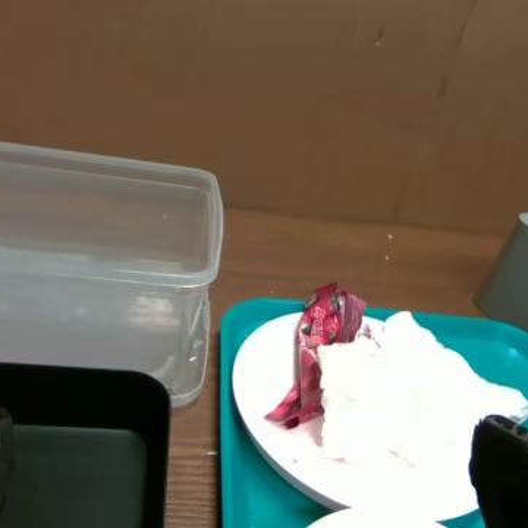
If the robot picked up the big white plate seen at (431, 493) and carried it to the teal tray seen at (511, 358), would that object end up farther from the camera or closer to it than where it started?
(A) farther
(B) closer
A
Which vertical direction in the frame gets the teal tray seen at (511, 358) over to the big white plate seen at (431, 493)?
(A) up
(B) down
B
To get to the red wrapper, what vertical direction in the photo does the big white plate seen at (431, 493) need to move in?
(A) down
(B) up
B
Tell me if the fingertips are on the left or right side of the teal tray seen at (511, 358) as seen in the image.
(A) right
(B) left
B
which way from the gripper is the red wrapper in the image, left or right?
(A) left
(B) right
B
Which direction, right or left, would a robot push the big white plate seen at (431, 493) to get it to the teal tray seen at (511, 358)?
(A) left
(B) right
B
